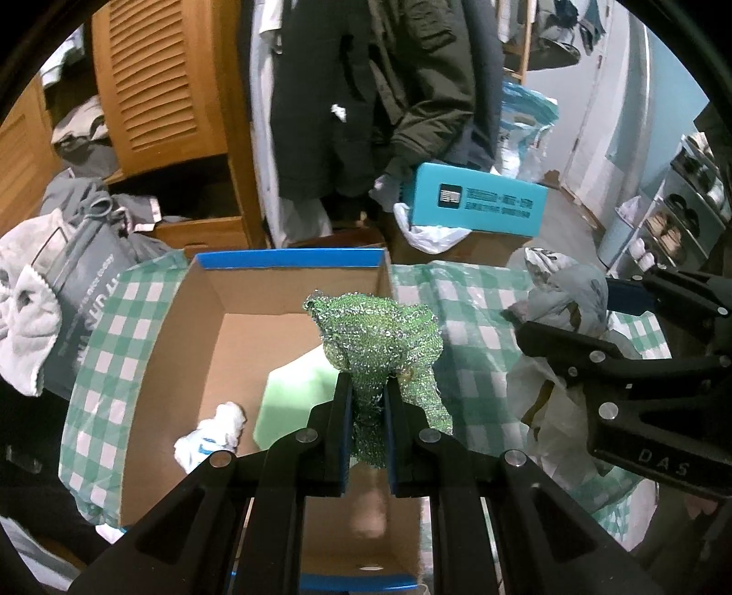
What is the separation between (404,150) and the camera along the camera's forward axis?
486 mm

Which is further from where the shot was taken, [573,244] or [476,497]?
[573,244]

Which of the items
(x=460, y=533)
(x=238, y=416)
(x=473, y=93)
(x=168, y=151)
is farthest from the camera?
(x=168, y=151)

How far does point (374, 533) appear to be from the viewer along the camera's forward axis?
20.9 centimetres

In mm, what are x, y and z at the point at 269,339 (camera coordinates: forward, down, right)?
(346, 40, -122)

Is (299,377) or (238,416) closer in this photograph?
(238,416)

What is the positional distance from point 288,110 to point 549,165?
5.935ft

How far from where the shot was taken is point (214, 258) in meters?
0.29

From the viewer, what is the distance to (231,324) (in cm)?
35.6

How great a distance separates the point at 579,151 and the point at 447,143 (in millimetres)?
1631

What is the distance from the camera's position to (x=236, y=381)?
307 mm

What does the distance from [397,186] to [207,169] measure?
832 mm

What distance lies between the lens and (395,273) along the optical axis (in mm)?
407

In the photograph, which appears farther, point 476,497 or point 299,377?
point 299,377

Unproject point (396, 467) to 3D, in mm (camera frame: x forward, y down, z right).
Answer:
(69, 44, 9)

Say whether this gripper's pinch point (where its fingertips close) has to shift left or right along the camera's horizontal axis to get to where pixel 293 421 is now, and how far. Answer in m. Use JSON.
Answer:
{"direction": "left", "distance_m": 0.075}

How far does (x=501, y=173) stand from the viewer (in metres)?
0.55

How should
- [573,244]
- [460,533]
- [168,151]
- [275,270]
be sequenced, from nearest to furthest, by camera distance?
[460,533] → [275,270] → [168,151] → [573,244]

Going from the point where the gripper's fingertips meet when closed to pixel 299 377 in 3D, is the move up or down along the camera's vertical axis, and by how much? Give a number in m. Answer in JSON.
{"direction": "down", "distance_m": 0.045}

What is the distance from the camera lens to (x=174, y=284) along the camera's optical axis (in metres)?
0.38

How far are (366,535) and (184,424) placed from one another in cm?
22.1

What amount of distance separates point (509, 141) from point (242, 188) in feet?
2.30

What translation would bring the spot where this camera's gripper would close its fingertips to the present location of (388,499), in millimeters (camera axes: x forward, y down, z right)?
(102, 155, 25)

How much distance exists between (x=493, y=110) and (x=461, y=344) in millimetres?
477

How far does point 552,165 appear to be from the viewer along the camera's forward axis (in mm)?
1411

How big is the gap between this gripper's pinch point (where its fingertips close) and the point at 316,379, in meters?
0.20

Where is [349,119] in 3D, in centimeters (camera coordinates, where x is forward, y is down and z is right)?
(48.6, -39.2, -3.1)
